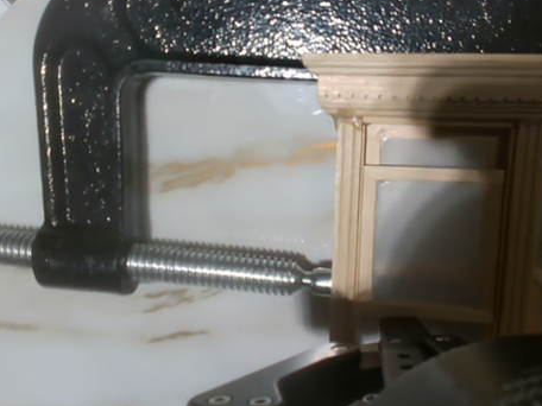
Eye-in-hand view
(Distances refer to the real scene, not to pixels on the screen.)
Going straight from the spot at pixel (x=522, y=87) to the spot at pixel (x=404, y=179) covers 5 centimeters.
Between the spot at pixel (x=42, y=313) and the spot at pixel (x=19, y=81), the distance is 11 centimeters.
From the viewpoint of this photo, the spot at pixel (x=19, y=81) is 24 centimeters away.
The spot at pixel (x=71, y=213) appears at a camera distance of 23 centimeters.
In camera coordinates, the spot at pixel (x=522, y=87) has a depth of 18 centimeters.
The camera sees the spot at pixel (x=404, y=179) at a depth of 20 centimeters.
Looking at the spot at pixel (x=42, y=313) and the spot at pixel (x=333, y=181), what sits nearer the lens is the spot at pixel (x=333, y=181).
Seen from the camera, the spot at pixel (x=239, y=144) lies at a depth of 23 centimeters.
